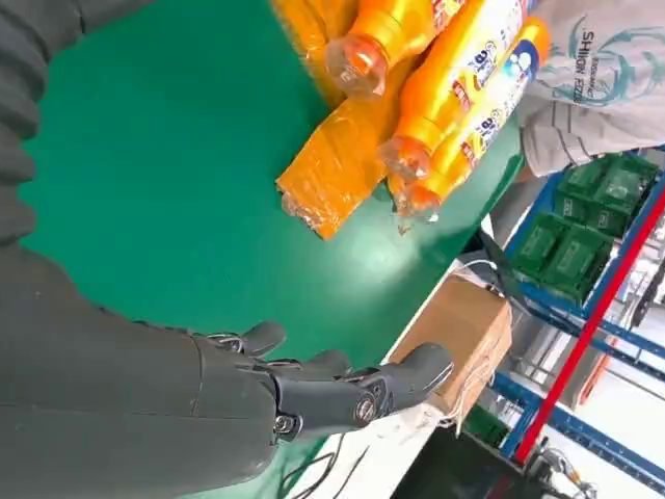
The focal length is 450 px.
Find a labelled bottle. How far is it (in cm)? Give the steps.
Position in the image: (421, 194)
Edges: (402, 215), (548, 40)
Size in the image = √((548 - 402)² + (215 - 40)²) = 228 px
Real size ≈ 28.7 cm
Distance from the camera = focal length · real size / size in the image = 450 · 28.7 / 228 = 56.6 cm
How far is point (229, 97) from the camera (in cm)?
36.5
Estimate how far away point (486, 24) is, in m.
0.463
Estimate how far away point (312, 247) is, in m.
0.526
